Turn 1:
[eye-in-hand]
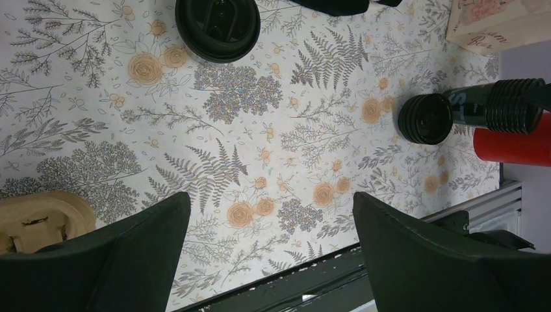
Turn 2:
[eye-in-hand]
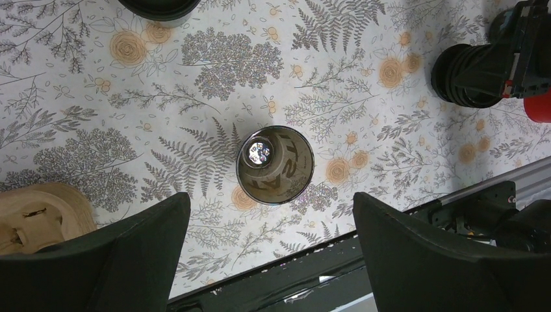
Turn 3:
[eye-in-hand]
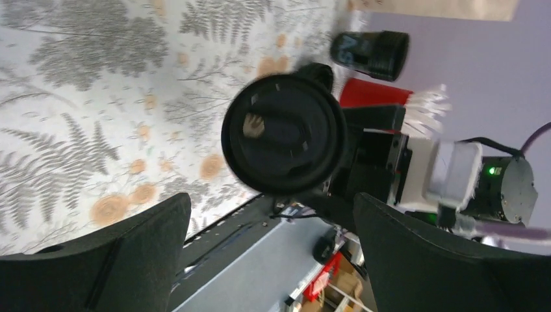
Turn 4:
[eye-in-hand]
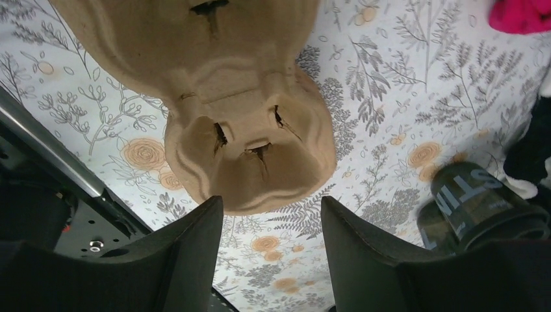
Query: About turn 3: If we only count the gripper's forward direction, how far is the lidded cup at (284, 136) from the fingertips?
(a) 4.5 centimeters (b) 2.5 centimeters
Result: a
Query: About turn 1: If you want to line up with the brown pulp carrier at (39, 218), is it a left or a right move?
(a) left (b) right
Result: a
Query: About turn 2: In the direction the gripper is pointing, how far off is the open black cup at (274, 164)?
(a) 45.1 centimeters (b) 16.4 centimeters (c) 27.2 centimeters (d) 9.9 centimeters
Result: b
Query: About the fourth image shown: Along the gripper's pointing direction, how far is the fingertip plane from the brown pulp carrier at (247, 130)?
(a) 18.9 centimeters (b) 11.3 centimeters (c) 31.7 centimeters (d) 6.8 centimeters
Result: d
